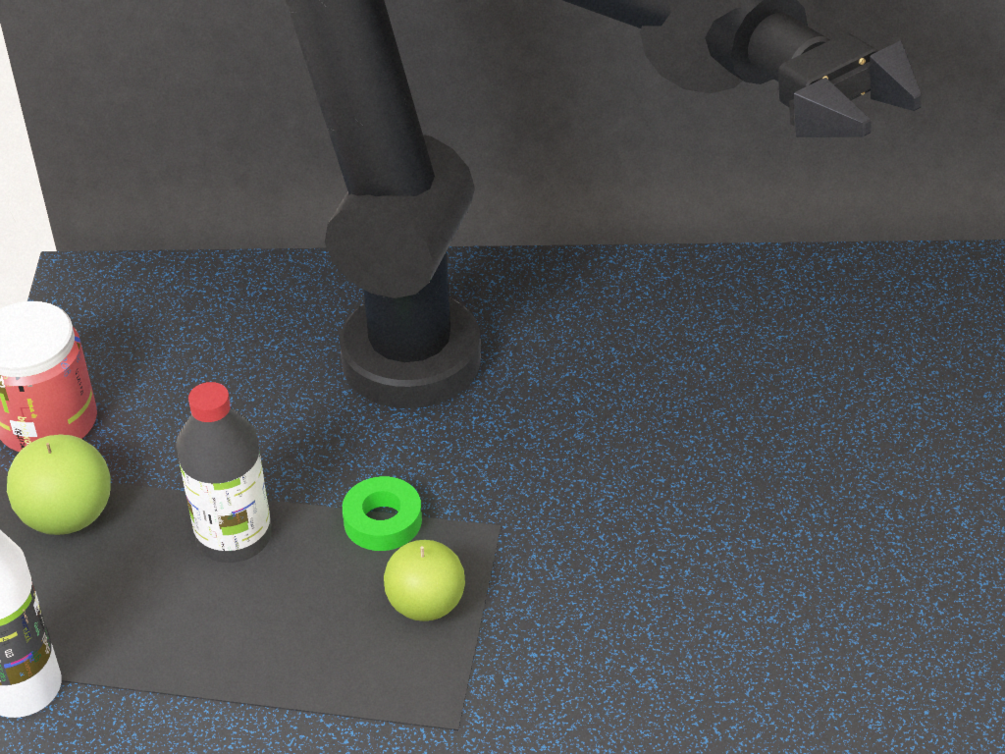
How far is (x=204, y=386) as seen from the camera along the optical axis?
1.395 m

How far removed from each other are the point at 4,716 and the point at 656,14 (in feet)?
2.383

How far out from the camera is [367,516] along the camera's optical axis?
148.4 centimetres

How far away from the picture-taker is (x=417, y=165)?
1.466 metres

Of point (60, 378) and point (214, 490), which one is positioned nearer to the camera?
point (214, 490)

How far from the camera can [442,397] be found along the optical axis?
5.235ft

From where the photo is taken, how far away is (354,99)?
55.41 inches

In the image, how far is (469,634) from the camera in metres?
1.421

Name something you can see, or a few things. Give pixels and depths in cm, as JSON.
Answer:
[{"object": "bottle", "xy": [223, 477], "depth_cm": 140.7}, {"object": "jar", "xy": [41, 376], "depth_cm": 150.6}]

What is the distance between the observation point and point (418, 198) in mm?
1474

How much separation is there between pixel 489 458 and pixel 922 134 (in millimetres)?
551

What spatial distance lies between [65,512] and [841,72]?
692 mm

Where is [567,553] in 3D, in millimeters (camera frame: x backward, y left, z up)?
(-1481, -53, -143)

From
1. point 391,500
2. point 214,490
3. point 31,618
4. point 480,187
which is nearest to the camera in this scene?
point 31,618

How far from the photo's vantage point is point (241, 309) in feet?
5.564

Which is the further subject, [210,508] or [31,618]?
[210,508]

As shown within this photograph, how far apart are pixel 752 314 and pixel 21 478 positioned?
2.187 feet

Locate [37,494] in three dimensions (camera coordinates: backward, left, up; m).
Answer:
(-1.450, 0.368, -0.093)
